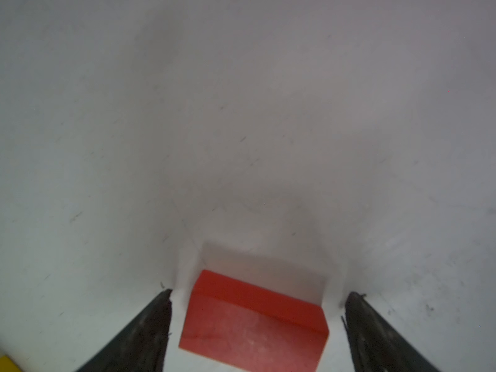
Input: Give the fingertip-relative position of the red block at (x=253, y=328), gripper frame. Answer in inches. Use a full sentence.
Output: From the current fingertip position, the red block at (x=253, y=328) is reached by moving 0.2 inches to the left, 0.1 inches down and 0.3 inches back.
